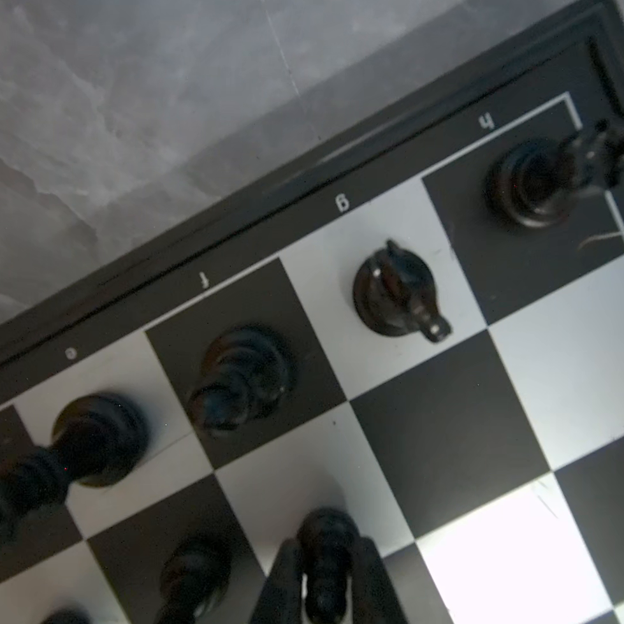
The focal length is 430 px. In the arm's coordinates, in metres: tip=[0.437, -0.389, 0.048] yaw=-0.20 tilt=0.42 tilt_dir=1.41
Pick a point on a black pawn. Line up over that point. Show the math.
Black pawn: pixel (197, 566)
Where the gripper would land: (324, 567)
Offset right in the image ≈ -0.029 m
Offset up in the image ≈ -0.002 m
Image right, in the arm's axes = (cos(yaw), sin(yaw)) = (cos(-0.20), sin(-0.20)) = (0.980, -0.199)
Image up, in the arm's axes = (-sin(yaw), cos(yaw)) = (0.199, 0.980)
Move = offset right × image right + offset up × image up = -0.029 × (0.980, -0.199) + (-0.002) × (0.199, 0.980) = (-0.029, 0.004) m
New position = tip + move = (0.437, -0.389) + (-0.029, 0.004) = (0.408, -0.385) m
Length of the move = √((-0.029)² + 0.004²) = 0.029 m
Already lined up (within 0.02 m)? 0.029 ≥ 0.02, so no
